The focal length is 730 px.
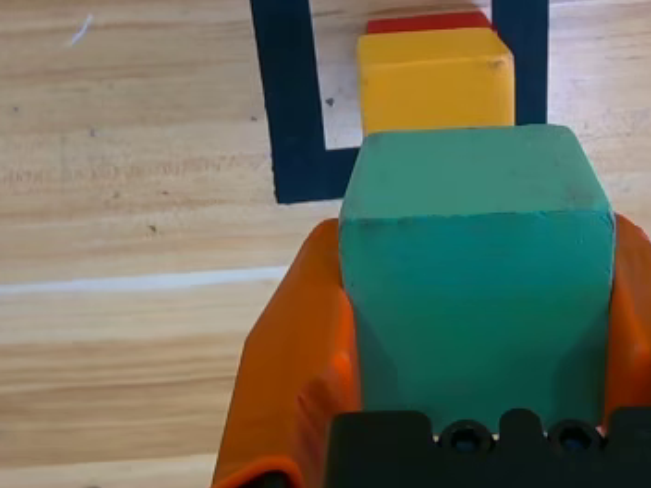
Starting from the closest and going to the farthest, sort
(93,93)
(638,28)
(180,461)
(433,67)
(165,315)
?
(433,67)
(638,28)
(93,93)
(165,315)
(180,461)

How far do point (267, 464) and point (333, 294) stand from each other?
33 millimetres

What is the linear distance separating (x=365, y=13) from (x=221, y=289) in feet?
0.404

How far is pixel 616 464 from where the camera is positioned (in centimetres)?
7.3

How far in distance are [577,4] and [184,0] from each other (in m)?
0.134

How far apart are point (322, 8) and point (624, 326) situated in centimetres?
17.4

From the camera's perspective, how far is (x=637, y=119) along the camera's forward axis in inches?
9.99

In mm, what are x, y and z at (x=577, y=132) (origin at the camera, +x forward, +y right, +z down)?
(258, 93, -41)

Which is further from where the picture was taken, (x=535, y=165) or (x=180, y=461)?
(x=180, y=461)

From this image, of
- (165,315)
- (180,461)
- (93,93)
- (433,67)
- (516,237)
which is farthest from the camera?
(180,461)

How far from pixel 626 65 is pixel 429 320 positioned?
0.174m

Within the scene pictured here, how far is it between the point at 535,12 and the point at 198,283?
165mm

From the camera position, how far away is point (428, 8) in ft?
0.797

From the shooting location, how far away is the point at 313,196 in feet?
0.912

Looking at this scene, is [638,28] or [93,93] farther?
[93,93]

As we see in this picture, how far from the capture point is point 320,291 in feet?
0.388

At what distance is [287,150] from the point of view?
0.888ft

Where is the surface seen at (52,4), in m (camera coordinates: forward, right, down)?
(0.254, -0.091, -0.081)

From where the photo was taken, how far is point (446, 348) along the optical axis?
0.119 metres

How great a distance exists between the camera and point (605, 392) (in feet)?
0.387

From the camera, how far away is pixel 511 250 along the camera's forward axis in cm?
11.0

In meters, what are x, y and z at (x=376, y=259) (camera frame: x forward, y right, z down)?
(0.114, 0.008, 0.002)

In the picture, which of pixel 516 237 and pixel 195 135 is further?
pixel 195 135
